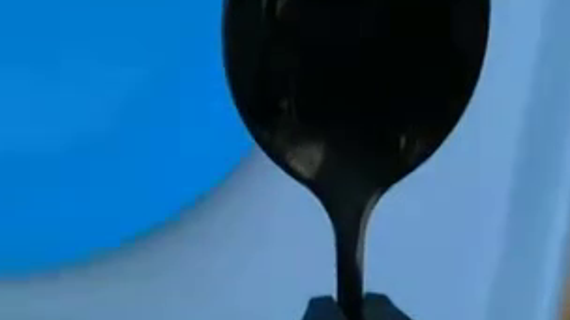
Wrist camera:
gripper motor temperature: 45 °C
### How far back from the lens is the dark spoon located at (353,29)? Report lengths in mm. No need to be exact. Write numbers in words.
ninety millimetres

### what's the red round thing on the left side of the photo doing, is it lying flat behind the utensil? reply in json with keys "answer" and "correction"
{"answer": "it's partly in view at the upper left", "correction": "the round thing is blue, not red"}

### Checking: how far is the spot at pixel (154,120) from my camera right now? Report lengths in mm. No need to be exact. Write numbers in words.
two hundred twenty-three millimetres

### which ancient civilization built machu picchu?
the inca

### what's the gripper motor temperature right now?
45 °C

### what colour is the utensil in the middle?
it's black.

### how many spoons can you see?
just one

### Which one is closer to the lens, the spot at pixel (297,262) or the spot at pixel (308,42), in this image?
the spot at pixel (308,42)

